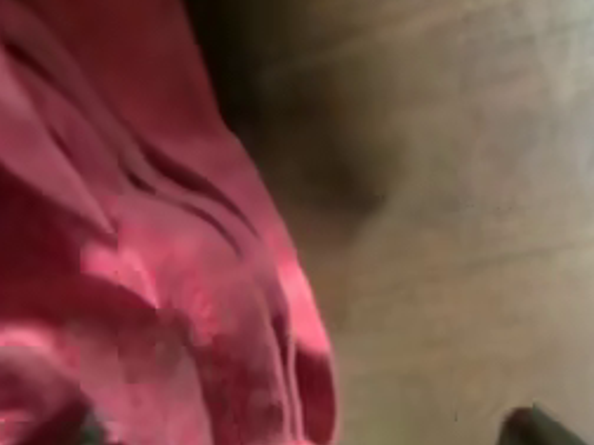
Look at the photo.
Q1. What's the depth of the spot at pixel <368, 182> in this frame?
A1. About 10.1 centimeters.

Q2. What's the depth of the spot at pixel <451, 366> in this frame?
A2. About 13.7 centimeters.

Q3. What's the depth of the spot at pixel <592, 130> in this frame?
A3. About 9.2 centimeters.

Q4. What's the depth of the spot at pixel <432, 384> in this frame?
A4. About 14.2 centimeters.

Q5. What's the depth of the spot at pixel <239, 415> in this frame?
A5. About 11.3 centimeters.

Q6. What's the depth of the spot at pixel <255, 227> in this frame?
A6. About 9.5 centimeters.

